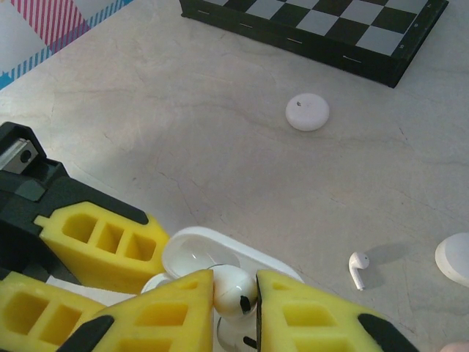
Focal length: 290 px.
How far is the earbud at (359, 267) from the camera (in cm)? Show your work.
Physical size ≈ 3.2 cm
Endpoints: (359, 252), (359, 290)
Size in pixels = 290 − 252 = 38 px
Depth = focal length × physical size ÷ size in pixels = 290 × 3.2 ÷ 38 = 24.4 cm
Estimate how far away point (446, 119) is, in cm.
31.5
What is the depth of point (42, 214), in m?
0.103
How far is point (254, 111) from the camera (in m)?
0.364
